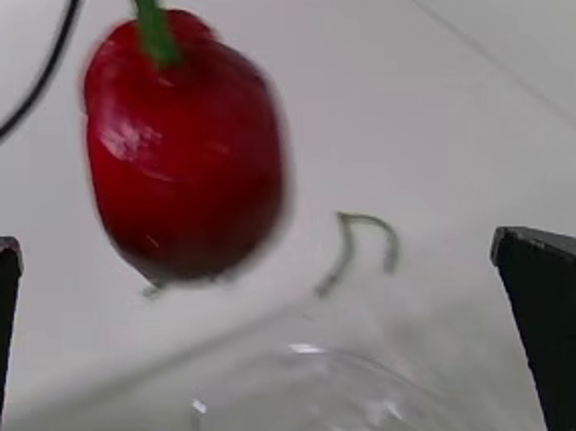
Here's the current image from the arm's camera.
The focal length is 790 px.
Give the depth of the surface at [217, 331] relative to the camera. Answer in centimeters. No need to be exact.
35 cm.

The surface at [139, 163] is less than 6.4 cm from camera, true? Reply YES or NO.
NO.

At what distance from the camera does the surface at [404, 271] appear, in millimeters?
353 mm.

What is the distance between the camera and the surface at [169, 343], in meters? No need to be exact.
0.35 m.

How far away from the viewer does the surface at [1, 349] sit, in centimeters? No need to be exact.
9 cm.

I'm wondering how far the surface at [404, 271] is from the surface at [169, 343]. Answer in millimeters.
108 mm.

